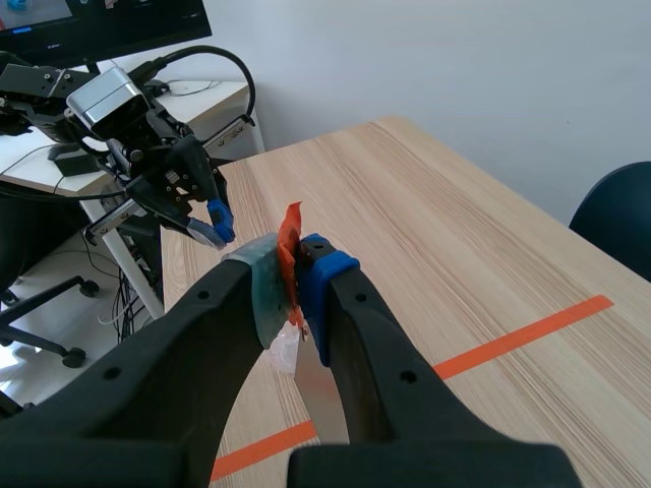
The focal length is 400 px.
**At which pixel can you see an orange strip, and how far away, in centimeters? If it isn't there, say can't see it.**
292,229, 12.2 centimeters

